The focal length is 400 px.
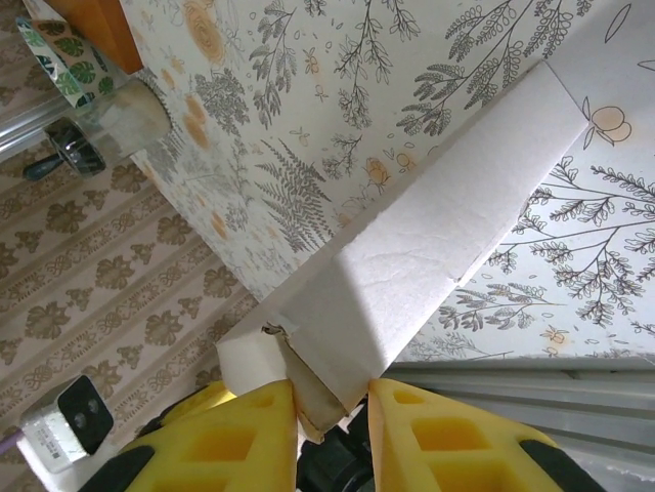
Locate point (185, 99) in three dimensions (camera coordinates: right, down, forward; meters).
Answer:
(-0.138, -0.139, 0.378)

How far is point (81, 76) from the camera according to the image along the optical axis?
1.362 ft

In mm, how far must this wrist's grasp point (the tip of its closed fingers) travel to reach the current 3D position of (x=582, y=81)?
128

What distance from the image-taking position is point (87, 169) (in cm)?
40.6

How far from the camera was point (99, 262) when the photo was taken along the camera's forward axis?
0.751m

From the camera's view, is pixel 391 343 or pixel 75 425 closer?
pixel 391 343

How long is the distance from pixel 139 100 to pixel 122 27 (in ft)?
0.253

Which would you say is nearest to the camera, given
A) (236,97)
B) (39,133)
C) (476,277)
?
(476,277)

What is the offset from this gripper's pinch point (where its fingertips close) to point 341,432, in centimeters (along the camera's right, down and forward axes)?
(1.2, 19.4, 39.7)

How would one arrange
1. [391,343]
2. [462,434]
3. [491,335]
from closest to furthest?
[462,434]
[391,343]
[491,335]

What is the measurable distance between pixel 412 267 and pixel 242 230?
0.444 metres

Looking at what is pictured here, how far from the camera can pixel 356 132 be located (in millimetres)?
231

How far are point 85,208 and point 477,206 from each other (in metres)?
0.839

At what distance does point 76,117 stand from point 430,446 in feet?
1.495

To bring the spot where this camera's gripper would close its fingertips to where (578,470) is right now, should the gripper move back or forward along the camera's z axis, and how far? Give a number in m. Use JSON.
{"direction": "back", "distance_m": 0.038}

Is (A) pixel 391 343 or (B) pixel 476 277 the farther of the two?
(B) pixel 476 277

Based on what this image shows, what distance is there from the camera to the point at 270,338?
0.287ft

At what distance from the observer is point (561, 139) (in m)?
0.129

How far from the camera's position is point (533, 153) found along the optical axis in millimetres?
122

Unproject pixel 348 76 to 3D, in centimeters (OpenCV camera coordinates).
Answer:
(0.9, -8.7, 20.6)

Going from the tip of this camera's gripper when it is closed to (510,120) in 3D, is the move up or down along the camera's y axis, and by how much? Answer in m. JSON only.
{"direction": "up", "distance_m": 0.074}

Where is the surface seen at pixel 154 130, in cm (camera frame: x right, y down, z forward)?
(-19.6, -12.8, 44.2)

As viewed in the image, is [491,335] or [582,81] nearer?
[582,81]

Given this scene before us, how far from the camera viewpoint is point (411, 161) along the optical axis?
213 millimetres

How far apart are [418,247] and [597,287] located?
12.8 cm

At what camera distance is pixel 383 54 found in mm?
182

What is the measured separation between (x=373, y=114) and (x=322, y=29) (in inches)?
1.90
